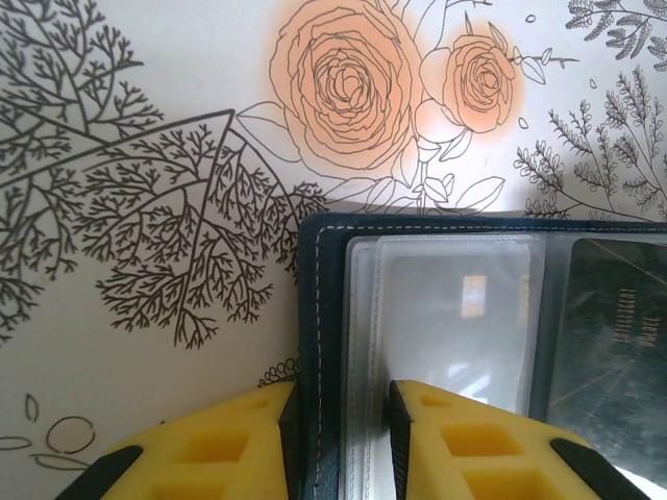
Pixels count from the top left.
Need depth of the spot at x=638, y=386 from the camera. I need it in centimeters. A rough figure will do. 11 centimeters
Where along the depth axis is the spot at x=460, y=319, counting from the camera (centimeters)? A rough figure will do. 10 centimeters
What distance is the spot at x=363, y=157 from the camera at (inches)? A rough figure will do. 4 inches
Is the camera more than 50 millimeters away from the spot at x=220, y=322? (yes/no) yes
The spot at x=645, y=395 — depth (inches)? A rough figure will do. 4 inches
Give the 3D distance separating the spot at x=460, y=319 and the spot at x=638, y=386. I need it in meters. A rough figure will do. 0.05 meters
